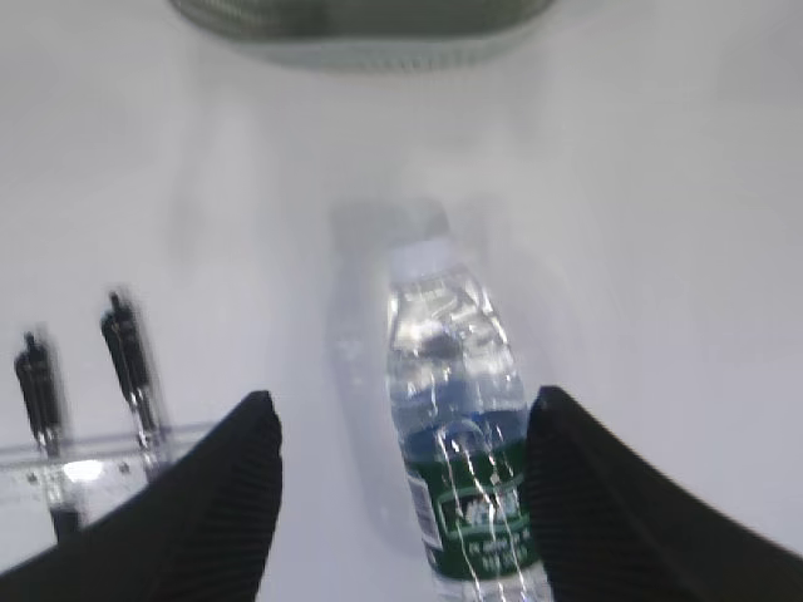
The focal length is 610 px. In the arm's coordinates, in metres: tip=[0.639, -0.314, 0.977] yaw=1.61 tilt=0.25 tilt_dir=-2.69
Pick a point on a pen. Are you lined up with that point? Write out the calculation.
Pen: pixel (31, 366)
Spot straight below the gripper: (428, 256)
Error right in the image ≈ -0.199 m
Error up in the image ≈ -0.058 m
Image right, in the arm's axes = (cos(yaw), sin(yaw)) = (cos(1.61), sin(1.61)) = (-0.039, 0.999)
Image up, in the arm's axes = (-sin(yaw), cos(yaw)) = (-0.999, -0.039)
Move = error right * image right + error up * image up = -0.199 * (-0.039, 0.999) + (-0.058) * (-0.999, -0.039) = (0.066, -0.197) m
Goal = tip + move = (0.639, -0.314) + (0.066, -0.197) = (0.705, -0.511) m
Distance to move = sqrt(0.066^2 + (-0.197)^2) = 0.208 m
Lined up (within 0.02 m)? 0.208 >= 0.02, so no
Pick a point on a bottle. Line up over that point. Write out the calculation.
Bottle: pixel (456, 389)
Spot straight below the gripper: (428, 256)
Error right in the image ≈ 0.014 m
Error up in the image ≈ -0.053 m
Image right, in the arm's axes = (cos(yaw), sin(yaw)) = (cos(1.61), sin(1.61)) = (-0.039, 0.999)
Image up, in the arm's axes = (-sin(yaw), cos(yaw)) = (-0.999, -0.039)
Move = error right * image right + error up * image up = 0.014 * (-0.039, 0.999) + (-0.053) * (-0.999, -0.039) = (0.052, 0.016) m
Goal = tip + move = (0.639, -0.314) + (0.052, 0.016) = (0.691, -0.298) m
Distance to move = sqrt(0.052^2 + 0.016^2) = 0.054 m
Lined up already (within 0.02 m)? 0.054 >= 0.02, so no
